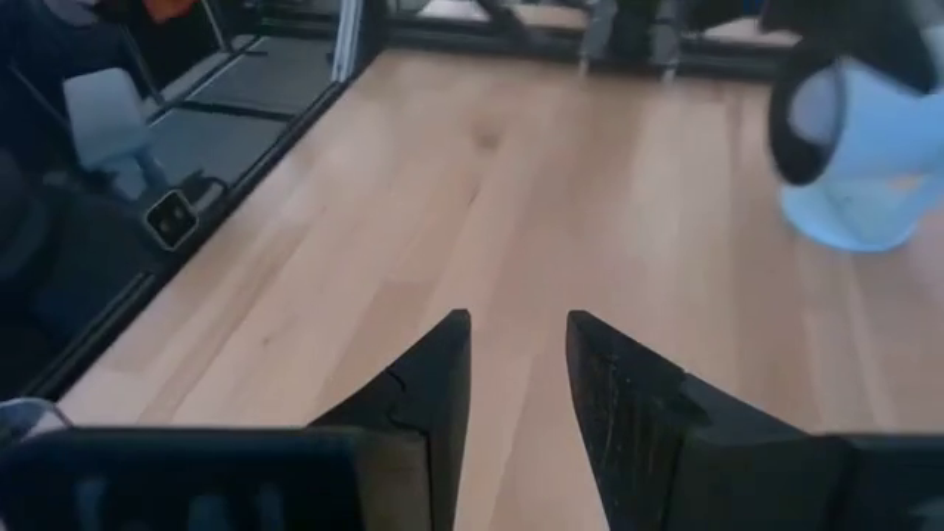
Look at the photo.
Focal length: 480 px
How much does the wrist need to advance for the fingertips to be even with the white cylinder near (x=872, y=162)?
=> The white cylinder near (x=872, y=162) is 246 millimeters ahead.
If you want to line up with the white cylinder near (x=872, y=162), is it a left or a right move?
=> For the white cylinder near (x=872, y=162), it's right.
